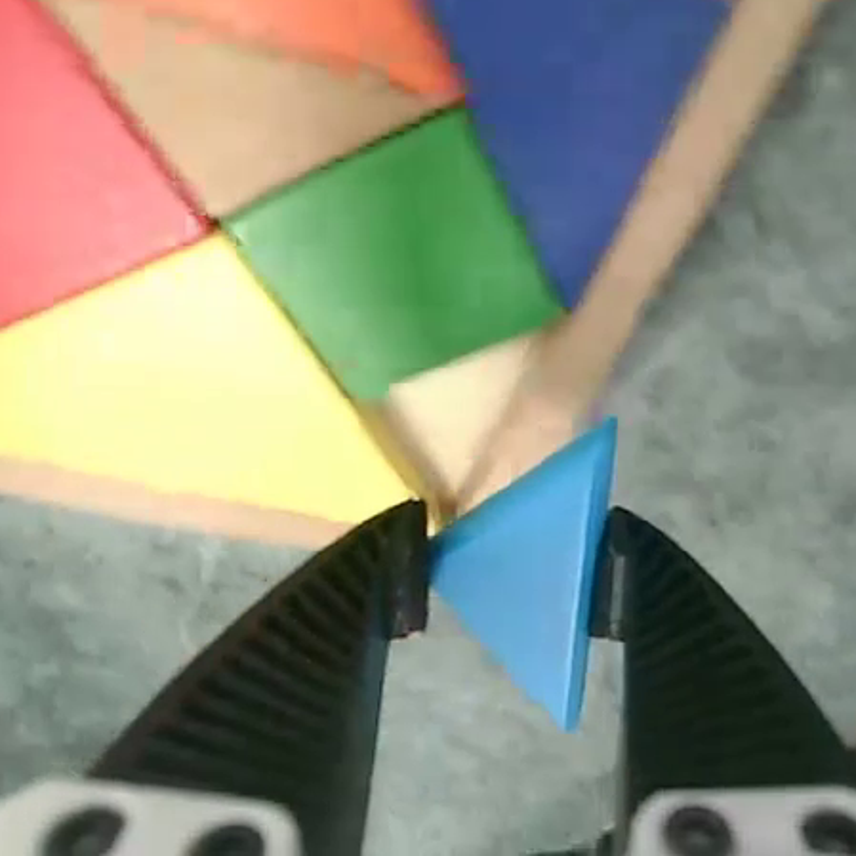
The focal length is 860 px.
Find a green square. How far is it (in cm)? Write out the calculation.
Pixel: (399, 246)
Endpoints: (290, 318), (508, 209)
Size in pixels = sqrt((508 - 290)**2 + (318 - 209)**2) = 244 px
Actual size ~ 3.8 cm
Depth = focal length * actual size / size in pixels = 860 * 3.8 / 244 = 13.4 cm
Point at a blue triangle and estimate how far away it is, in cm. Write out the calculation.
Pixel: (542, 570)
Endpoints: (431, 548), (600, 576)
Size in pixels = sqrt((600 - 431)**2 + (576 - 548)**2) = 171 px
Actual size ~ 2.4 cm
Depth = focal length * actual size / size in pixels = 860 * 2.4 / 171 = 12.1 cm
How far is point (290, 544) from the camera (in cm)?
17.6
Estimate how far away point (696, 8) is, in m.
0.109
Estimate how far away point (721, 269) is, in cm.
14.2
